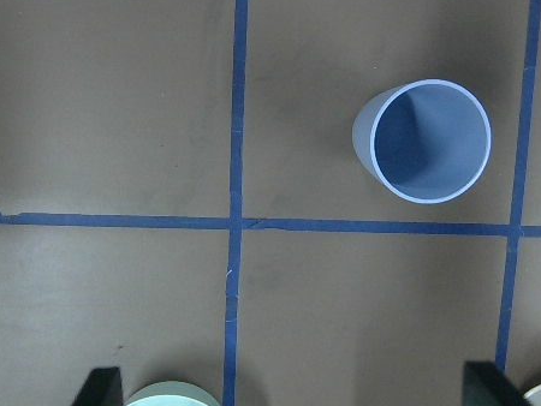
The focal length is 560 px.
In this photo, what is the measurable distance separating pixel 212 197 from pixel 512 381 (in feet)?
1.03

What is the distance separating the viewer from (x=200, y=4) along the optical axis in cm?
43.0

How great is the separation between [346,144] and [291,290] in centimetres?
13.2

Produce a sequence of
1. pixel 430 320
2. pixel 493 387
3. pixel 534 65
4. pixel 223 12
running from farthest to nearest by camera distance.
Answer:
pixel 430 320, pixel 534 65, pixel 223 12, pixel 493 387

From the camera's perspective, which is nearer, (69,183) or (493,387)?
(493,387)

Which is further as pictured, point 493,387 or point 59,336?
point 59,336

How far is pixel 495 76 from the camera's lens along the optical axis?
0.46 metres

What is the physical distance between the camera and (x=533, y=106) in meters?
0.47

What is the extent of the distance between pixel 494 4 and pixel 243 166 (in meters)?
0.24

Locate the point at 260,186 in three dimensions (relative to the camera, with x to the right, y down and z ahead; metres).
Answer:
(-0.009, -0.014, 0.462)

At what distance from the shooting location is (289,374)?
0.50m

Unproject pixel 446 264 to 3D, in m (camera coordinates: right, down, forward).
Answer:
(0.151, 0.053, 0.489)

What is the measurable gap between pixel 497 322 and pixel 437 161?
0.570ft

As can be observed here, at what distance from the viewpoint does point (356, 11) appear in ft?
1.45

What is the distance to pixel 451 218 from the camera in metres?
0.48

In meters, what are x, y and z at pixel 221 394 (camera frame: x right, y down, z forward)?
(-0.043, 0.167, 0.494)

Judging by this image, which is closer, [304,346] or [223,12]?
[223,12]

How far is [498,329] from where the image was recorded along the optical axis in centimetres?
50.4

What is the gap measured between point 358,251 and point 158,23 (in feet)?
0.82

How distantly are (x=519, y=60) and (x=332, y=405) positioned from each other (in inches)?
13.14

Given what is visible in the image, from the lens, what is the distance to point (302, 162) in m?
0.46

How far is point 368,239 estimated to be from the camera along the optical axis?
18.86 inches

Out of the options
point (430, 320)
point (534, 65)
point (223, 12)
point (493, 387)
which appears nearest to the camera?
point (493, 387)
